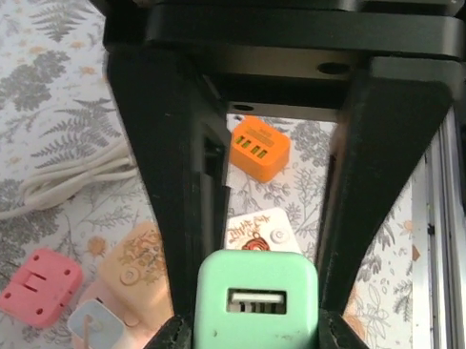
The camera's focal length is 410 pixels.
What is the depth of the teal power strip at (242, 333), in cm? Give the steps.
Physical size: about 2.5 cm
Edge pixels: (194, 333), (316, 333)
Size in pixels = 316 - 194 = 122 px
Distance = focal length * physical size / size in pixels = 410 * 2.5 / 122 = 8.4 cm
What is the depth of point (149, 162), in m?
0.10
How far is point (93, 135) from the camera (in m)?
0.49
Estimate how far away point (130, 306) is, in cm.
30.2
